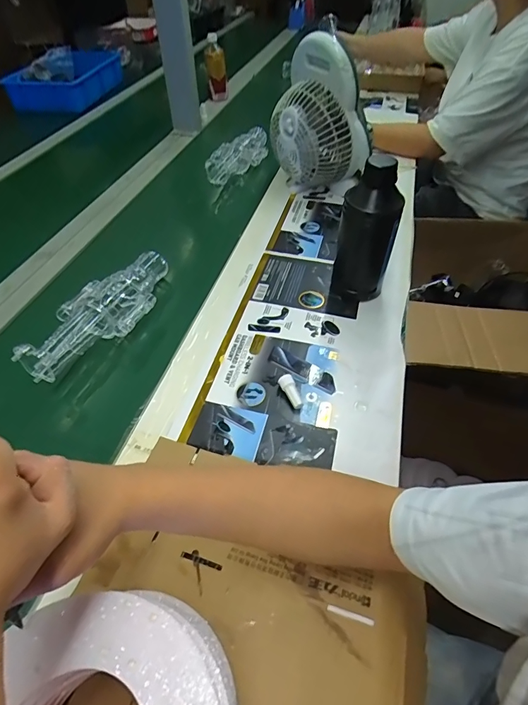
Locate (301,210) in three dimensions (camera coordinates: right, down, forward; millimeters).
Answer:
(83, -318, 892)

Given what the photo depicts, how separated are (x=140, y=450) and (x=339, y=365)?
0.985 feet

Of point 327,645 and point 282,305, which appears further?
point 282,305

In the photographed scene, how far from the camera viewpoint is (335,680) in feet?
1.155

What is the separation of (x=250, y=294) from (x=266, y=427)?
276 mm

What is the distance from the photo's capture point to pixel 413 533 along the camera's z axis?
325mm

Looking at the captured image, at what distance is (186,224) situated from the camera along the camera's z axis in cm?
141.5

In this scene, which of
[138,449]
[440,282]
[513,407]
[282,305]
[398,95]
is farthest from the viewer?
[398,95]

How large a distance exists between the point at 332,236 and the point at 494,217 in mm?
589

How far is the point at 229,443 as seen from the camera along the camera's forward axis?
0.511 m

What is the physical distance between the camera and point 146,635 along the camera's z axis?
0.965 feet

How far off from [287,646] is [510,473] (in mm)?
1066

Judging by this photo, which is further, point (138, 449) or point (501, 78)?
point (501, 78)

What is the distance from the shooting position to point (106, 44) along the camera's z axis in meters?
1.591

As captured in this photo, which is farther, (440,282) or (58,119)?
(58,119)

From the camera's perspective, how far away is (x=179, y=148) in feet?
3.779

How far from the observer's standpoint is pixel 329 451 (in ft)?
1.641

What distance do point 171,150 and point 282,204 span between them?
1.479 feet

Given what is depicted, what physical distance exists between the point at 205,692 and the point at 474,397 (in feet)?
3.199

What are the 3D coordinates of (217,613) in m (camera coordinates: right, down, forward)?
(-0.045, 0.249, 0.381)

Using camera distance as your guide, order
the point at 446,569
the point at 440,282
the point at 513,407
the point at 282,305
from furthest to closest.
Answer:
the point at 440,282 → the point at 513,407 → the point at 282,305 → the point at 446,569

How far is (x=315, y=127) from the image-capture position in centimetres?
83.9

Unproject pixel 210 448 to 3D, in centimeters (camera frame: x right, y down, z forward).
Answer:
(-6.8, 12.2, 50.6)
